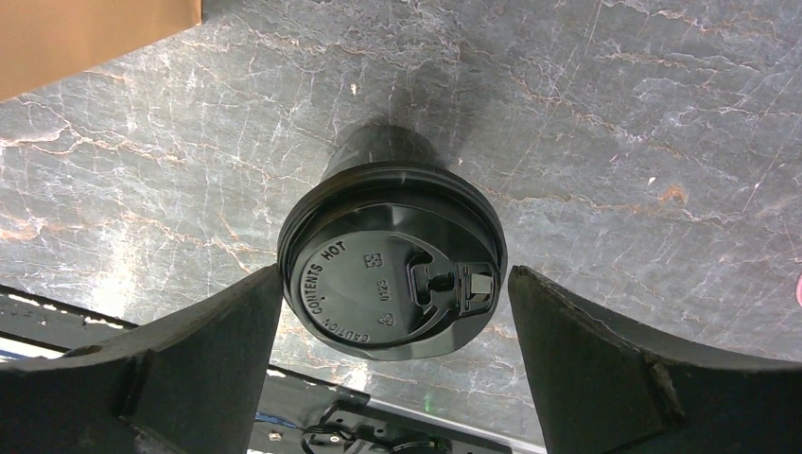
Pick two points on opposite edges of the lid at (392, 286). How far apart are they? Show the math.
Physical size ≈ 7.4 cm
Opposite edges: (392, 164), (392, 358)
Size in pixels = 358 - 164 = 194 px
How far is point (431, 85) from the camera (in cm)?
21.5
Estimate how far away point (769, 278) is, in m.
0.31
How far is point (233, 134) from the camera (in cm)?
22.2
